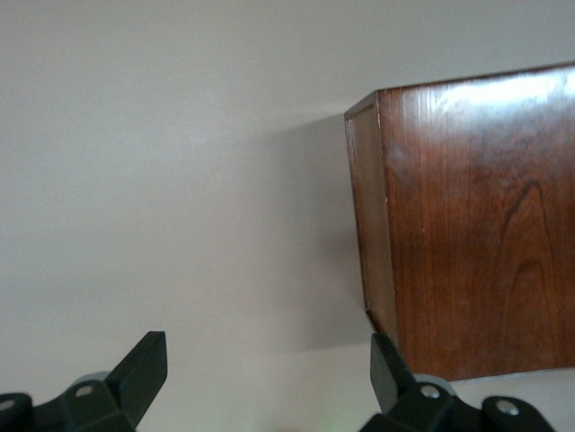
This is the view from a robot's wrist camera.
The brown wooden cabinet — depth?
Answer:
0.369 metres
